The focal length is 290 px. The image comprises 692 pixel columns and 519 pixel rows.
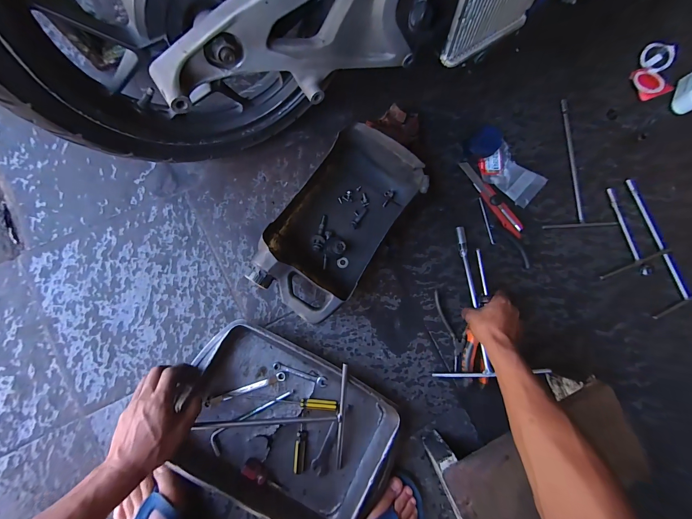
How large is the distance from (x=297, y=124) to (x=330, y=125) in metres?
0.067

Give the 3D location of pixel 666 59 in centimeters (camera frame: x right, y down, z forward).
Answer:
(75.9, -47.4, 69.3)

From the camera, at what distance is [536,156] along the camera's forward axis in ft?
2.113

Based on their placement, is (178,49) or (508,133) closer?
(178,49)

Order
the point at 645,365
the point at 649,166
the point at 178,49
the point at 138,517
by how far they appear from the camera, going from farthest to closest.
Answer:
1. the point at 649,166
2. the point at 645,365
3. the point at 138,517
4. the point at 178,49

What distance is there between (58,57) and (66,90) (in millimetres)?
31

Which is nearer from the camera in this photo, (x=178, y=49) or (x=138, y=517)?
(x=178, y=49)

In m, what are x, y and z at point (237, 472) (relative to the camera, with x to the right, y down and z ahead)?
(-0.183, 0.357, 0.488)

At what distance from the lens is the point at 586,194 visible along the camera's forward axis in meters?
0.625

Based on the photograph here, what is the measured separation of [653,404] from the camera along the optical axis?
1.966 ft

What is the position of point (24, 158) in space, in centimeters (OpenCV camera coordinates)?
(-58.5, -18.3, 53.0)

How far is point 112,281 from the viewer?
51.7cm

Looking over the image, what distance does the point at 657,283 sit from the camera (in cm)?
62.8

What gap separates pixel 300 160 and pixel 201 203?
208 millimetres

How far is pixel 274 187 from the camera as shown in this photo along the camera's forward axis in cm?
57.4

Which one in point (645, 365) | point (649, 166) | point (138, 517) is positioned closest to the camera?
point (138, 517)

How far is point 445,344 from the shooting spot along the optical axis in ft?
1.861

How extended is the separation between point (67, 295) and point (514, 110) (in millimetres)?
954

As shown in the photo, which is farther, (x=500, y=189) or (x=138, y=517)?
(x=500, y=189)

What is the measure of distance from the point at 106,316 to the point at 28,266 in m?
0.161

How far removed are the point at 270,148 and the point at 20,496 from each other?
2.330 feet

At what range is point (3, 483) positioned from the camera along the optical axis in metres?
0.461

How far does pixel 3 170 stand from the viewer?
530 millimetres
